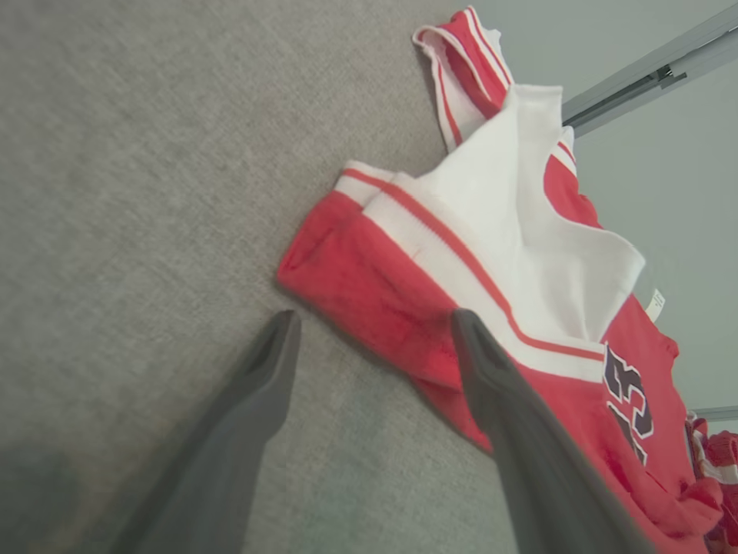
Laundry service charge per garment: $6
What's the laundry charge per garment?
$6 per garment
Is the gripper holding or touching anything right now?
The right finger overlaps the edge of a red and white garment, but it isn't clear that it's touching it, and nothing looks gripped between the fingers.
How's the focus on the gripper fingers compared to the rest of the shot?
The fingers are blurry, while the scene beyond them is noticeably sharper.
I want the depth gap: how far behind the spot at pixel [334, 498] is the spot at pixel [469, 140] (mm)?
35 mm
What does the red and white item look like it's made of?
It looks like soft fabric, like a sports jersey.
